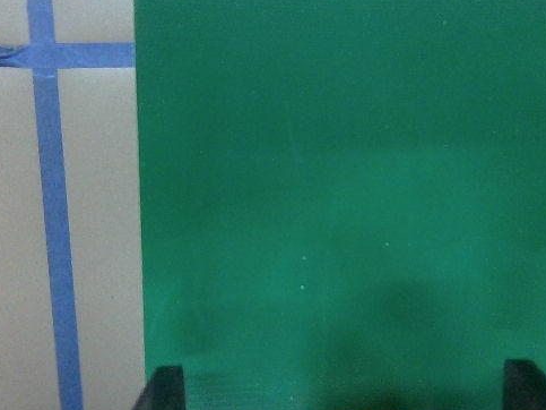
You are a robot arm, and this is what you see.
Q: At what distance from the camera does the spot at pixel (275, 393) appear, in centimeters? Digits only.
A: 15.9
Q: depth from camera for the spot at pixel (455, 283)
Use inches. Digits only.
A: 6.0
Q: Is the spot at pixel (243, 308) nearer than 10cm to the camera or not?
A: No
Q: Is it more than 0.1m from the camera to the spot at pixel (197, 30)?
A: Yes
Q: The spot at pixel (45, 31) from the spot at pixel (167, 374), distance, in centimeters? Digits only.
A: 15.1
